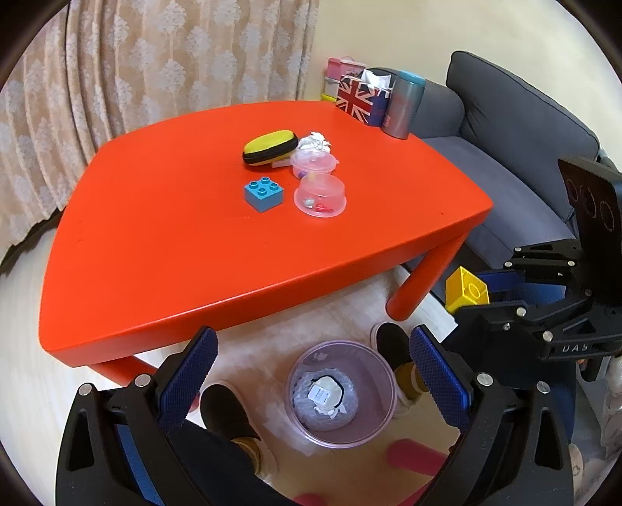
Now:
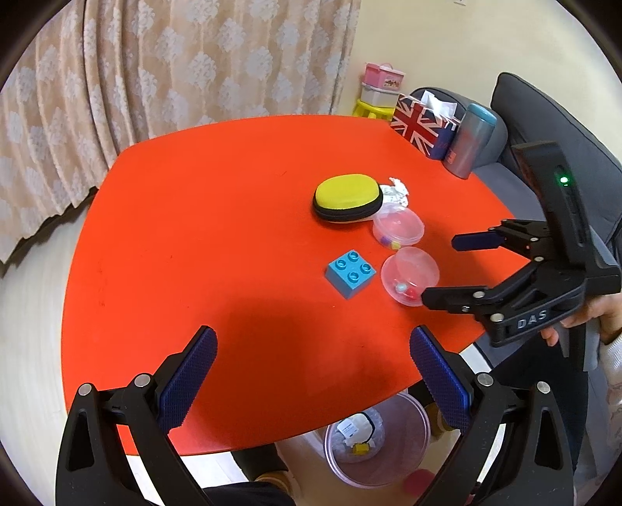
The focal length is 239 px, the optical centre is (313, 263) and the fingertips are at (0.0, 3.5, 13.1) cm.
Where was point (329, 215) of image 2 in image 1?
[250, 157]
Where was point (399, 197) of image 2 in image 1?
[316, 144]
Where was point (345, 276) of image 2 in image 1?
[256, 192]
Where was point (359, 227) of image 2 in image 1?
[281, 169]
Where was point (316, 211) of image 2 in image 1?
[244, 159]
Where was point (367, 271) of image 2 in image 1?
[274, 188]
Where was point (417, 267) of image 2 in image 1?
[323, 185]
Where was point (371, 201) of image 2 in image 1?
[283, 142]
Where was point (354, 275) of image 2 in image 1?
[263, 190]
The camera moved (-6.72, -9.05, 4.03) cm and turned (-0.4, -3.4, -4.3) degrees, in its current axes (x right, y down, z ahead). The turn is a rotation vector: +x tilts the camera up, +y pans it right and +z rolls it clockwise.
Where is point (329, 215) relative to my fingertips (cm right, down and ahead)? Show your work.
Match in image 1: (250, 157)
Lens distortion: too large to triangulate
Estimated depth: about 23.2 cm
Right of the camera = (x - centre x) * depth / focal length = (329 - 313) * 23.2 / 239 = 1.6 cm
Down from the camera = (y - centre y) * depth / focal length = (215 - 263) * 23.2 / 239 = -4.7 cm
From the fingertips = (right, down, depth) - fingertips = (1.6, -4.7, 23.2) - (0.0, 3.5, 13.1) = (1.6, -8.2, 10.1) cm
Is that point where the fingertips would close? no
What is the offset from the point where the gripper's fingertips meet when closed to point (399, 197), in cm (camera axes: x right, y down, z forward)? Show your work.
Match in image 1: (316, 144)
Lens distortion: too large to triangulate
Estimated depth: about 26.6 cm
Right of the camera: about 10.2 cm
Down from the camera: about -7.9 cm
From the fingertips = (right, down, depth) - fingertips = (10.2, -7.9, 26.6) - (0.0, 3.5, 13.1) = (10.2, -11.4, 13.5) cm
Is that point where the fingertips would close? no
